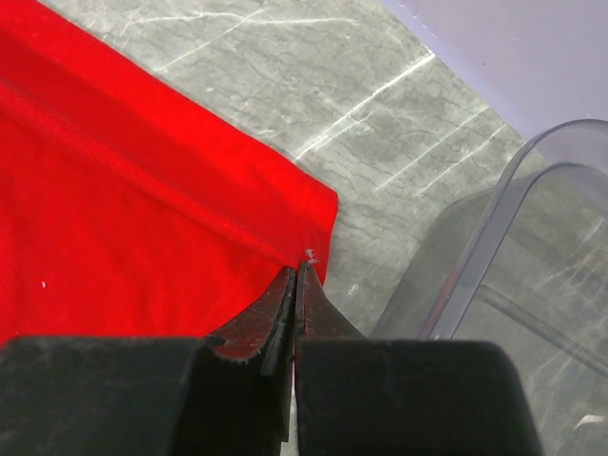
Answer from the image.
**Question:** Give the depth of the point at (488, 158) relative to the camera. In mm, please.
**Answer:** 230 millimeters

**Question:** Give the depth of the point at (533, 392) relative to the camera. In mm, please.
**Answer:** 240 millimeters

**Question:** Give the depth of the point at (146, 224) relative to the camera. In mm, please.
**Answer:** 180 millimeters

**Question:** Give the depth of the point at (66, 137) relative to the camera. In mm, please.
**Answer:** 168 millimeters

